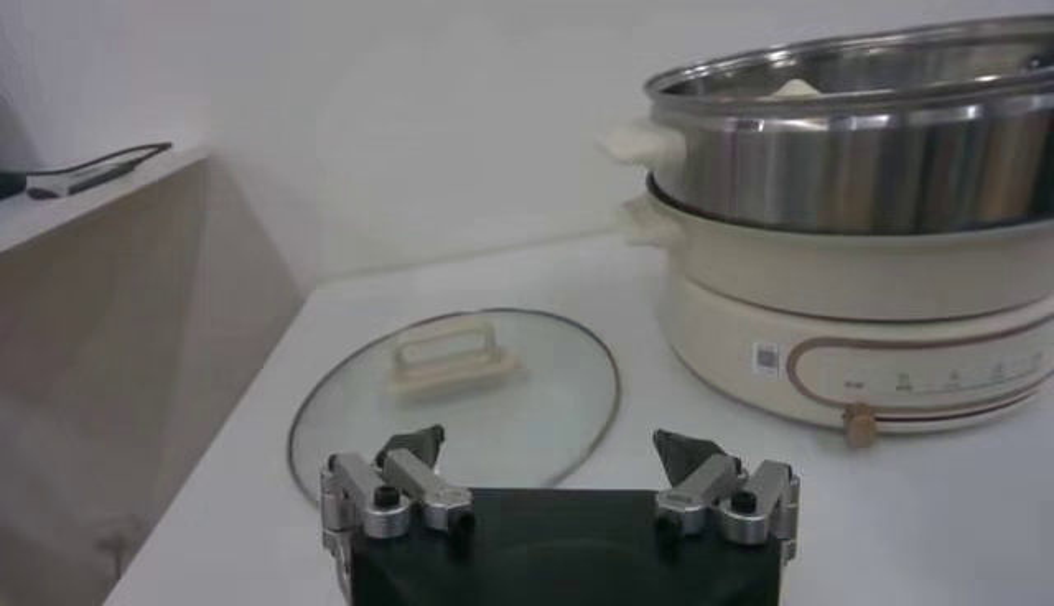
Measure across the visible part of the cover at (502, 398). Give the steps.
Real size ~ 28.1 cm
Edge pixels: (297, 413), (619, 390)
Apparent size = sqrt((619 - 297)**2 + (413 - 390)**2) = 323 px
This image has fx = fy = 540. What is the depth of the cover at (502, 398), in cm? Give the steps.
Depth = focal length * real size / apparent size = 540 * 28.1 / 323 = 47.0 cm
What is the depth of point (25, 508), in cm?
89.6
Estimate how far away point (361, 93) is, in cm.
64.0
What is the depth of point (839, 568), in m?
0.287
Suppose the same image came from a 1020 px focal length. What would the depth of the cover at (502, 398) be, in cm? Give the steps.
Depth = focal length * real size / apparent size = 1020 * 28.1 / 323 = 88.7 cm
